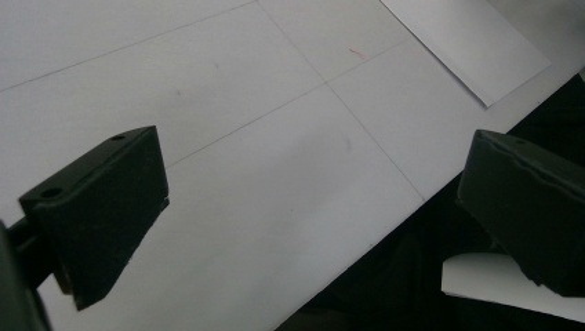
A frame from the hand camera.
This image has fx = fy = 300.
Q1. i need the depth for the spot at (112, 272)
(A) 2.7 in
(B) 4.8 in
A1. A

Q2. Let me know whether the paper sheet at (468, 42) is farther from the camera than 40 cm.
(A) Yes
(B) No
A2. B

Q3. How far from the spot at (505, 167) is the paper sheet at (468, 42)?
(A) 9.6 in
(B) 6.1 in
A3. A

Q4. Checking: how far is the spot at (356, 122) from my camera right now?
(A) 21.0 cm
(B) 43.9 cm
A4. A

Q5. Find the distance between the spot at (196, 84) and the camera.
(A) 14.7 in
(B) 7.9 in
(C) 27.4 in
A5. B

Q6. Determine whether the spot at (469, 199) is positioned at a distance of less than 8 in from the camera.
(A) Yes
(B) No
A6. A

